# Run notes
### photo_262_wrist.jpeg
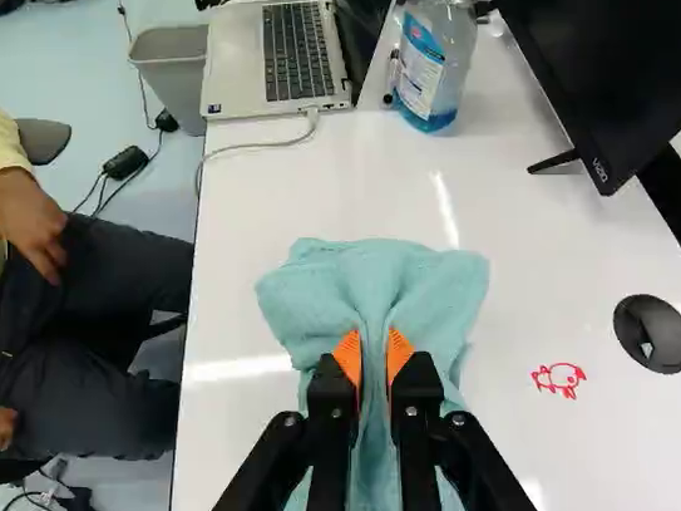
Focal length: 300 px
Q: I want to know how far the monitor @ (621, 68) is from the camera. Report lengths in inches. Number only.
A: 11.9
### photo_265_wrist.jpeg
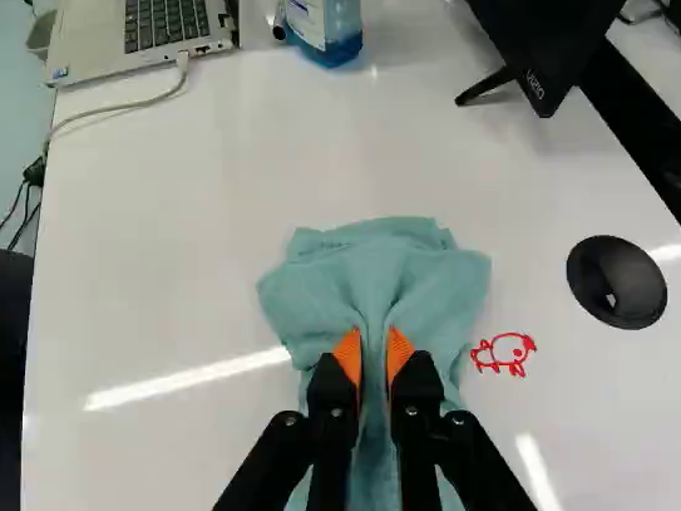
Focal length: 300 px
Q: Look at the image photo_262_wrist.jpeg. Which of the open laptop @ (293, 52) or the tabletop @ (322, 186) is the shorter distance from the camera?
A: tabletop
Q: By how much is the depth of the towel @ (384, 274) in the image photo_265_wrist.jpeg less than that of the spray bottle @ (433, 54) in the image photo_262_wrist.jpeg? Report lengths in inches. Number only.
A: 6.0
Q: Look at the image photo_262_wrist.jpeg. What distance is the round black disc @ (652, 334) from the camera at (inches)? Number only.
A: 12.7
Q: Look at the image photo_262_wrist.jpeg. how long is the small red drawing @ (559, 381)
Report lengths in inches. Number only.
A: 1.8
